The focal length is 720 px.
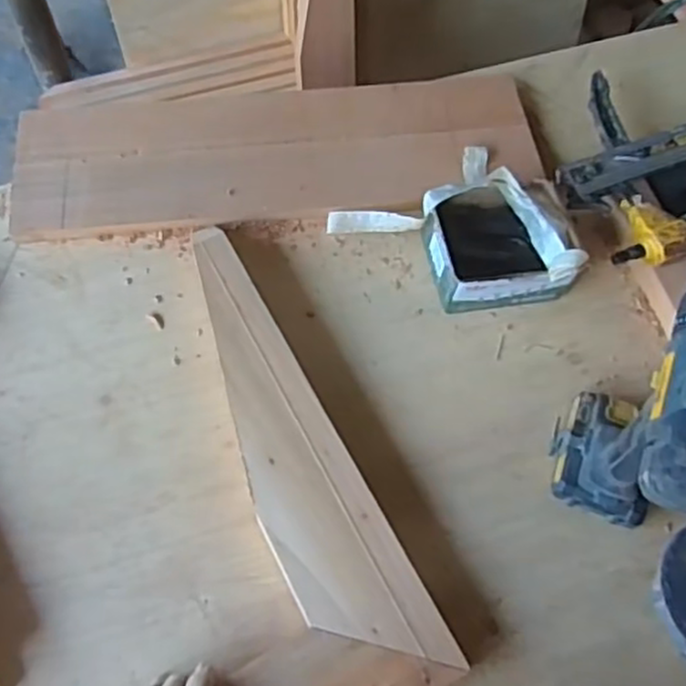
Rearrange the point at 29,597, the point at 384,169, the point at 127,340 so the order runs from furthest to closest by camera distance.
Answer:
1. the point at 384,169
2. the point at 127,340
3. the point at 29,597

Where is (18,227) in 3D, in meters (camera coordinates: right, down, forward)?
(-0.355, -0.127, 0.746)

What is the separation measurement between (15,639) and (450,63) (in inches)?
50.27

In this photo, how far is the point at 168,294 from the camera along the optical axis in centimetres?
74.3

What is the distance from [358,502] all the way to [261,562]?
98 mm

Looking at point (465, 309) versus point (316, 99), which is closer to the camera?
point (465, 309)

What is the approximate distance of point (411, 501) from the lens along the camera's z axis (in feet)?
2.169

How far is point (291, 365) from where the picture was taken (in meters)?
0.680

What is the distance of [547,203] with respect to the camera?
0.749 metres

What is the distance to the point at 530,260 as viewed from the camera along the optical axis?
74.8cm

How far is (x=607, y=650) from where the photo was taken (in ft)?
2.121

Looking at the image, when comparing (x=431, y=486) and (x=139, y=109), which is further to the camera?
(x=139, y=109)

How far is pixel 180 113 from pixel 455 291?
1.271 feet

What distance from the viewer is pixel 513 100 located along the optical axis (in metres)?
0.835

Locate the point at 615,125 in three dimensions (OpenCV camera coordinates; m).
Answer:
(0.297, -0.244, 0.805)

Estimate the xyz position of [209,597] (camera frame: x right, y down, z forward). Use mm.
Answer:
(-117, 214, 631)

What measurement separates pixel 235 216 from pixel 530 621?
1.572 ft

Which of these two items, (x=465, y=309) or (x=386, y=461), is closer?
(x=386, y=461)

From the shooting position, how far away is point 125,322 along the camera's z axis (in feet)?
2.371

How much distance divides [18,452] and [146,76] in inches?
33.41

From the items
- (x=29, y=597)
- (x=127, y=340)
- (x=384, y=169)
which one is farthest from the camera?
(x=384, y=169)

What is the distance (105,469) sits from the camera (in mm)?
663

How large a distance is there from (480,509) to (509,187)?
31.5cm
